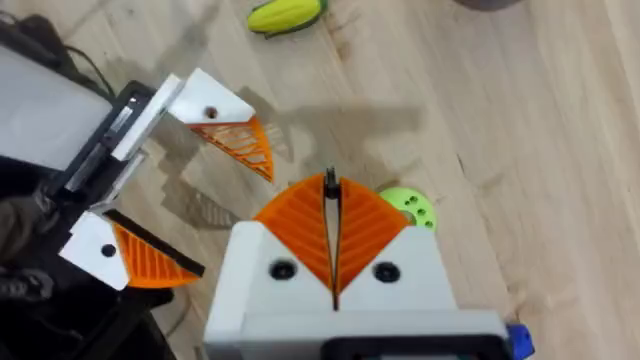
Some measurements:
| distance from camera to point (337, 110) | 44.7 cm |
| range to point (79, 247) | 27.0 cm |
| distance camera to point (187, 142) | 44.7 cm |
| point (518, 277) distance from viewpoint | 49.4 cm |
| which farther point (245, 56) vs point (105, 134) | point (245, 56) |
